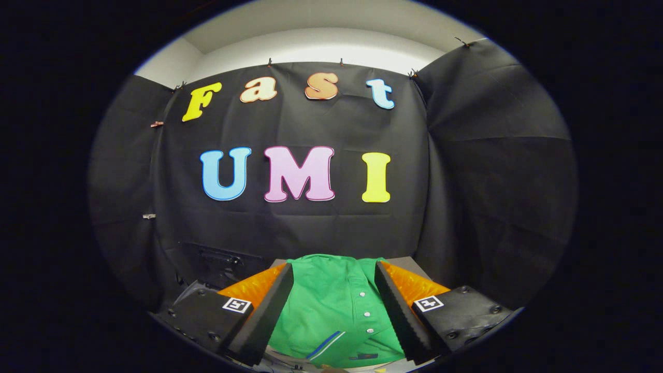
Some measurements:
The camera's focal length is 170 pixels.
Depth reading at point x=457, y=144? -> 0.677 m
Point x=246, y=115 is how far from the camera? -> 0.751 m
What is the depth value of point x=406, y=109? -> 0.881 m
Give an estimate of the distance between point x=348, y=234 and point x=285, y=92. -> 0.988 m
